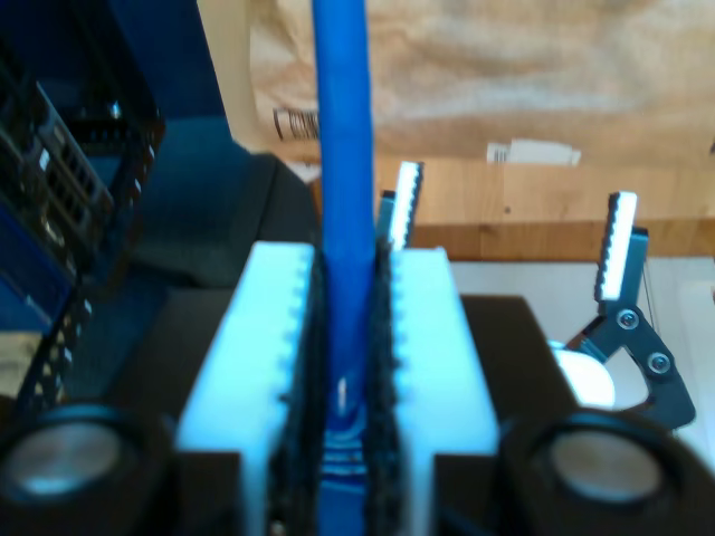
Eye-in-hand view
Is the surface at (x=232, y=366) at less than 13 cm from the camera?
yes
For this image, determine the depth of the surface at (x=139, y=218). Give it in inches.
23.6 in
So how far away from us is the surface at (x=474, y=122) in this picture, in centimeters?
56.4 cm
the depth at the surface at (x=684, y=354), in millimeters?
1932 mm
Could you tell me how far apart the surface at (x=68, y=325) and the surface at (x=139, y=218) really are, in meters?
0.122 m
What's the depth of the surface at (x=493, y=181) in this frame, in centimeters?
74.0 cm
